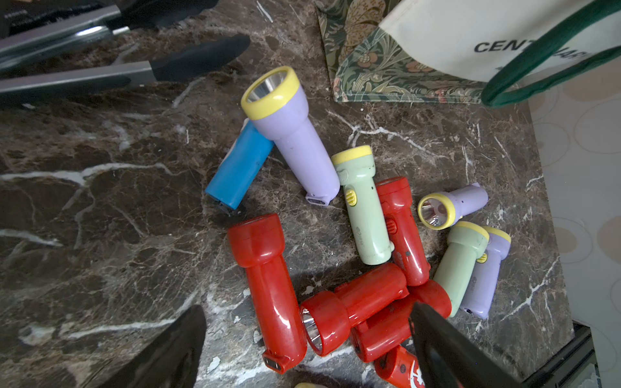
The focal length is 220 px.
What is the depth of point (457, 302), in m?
0.270
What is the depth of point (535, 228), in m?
0.449
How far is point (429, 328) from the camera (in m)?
0.082
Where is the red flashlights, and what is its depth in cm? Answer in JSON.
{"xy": [269, 278], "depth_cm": 17.9}
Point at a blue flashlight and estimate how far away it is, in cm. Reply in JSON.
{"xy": [240, 168], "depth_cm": 18.0}
